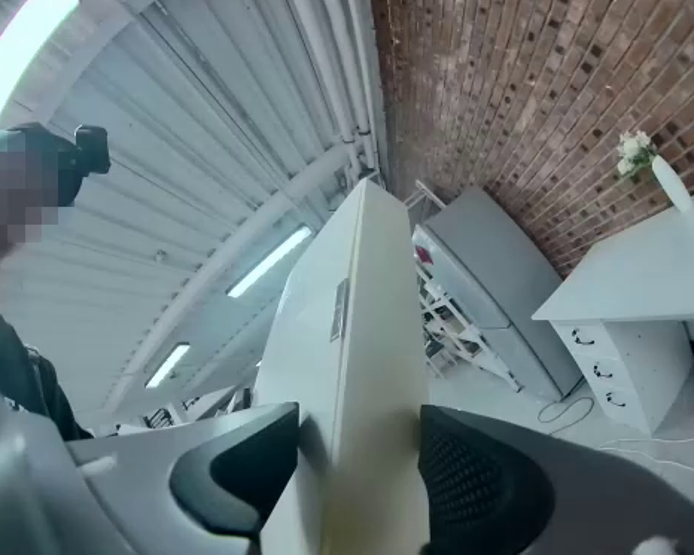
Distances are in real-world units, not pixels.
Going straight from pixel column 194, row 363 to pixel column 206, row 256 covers 2.91 m.
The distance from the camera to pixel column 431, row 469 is 0.07 m.
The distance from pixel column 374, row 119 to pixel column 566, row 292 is 1.84 m.
